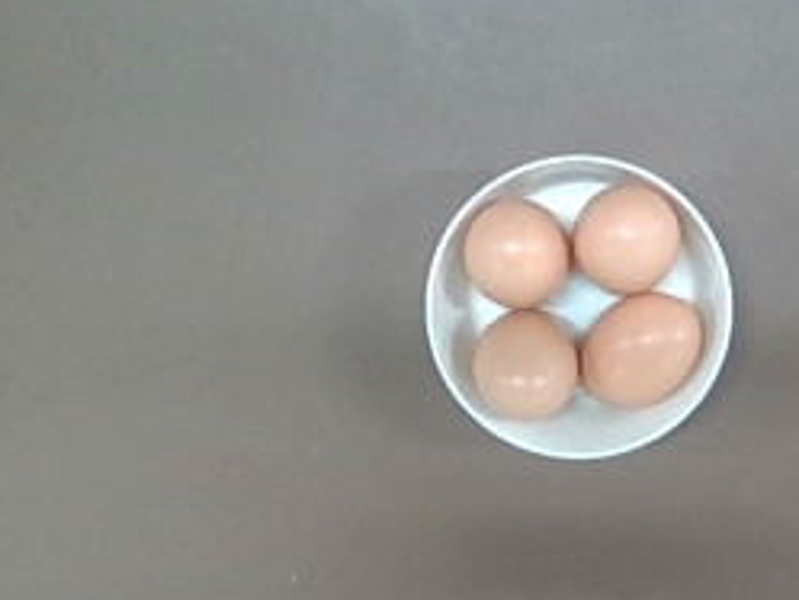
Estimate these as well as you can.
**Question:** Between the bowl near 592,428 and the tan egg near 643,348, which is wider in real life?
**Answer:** the bowl

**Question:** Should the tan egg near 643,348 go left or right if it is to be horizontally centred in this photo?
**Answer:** left

